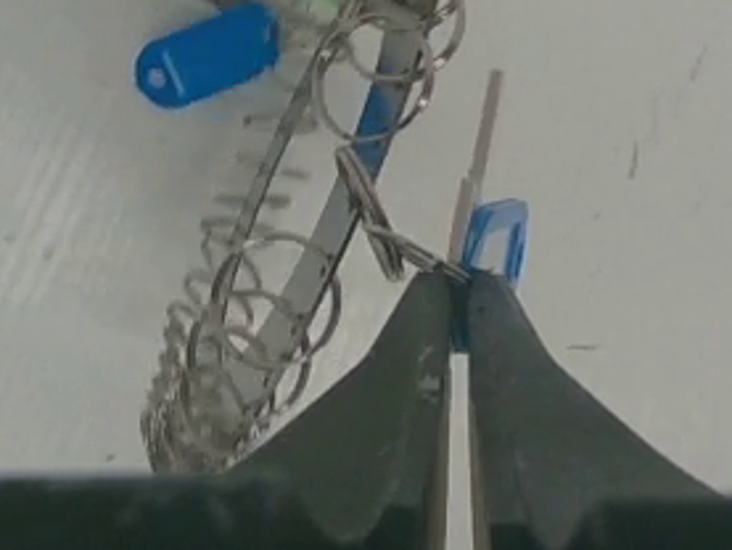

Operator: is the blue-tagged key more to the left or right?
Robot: left
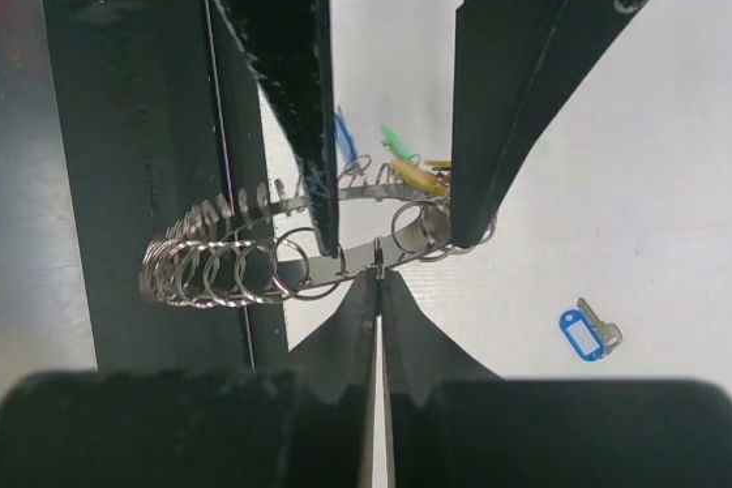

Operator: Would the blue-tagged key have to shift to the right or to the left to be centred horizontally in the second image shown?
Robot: left
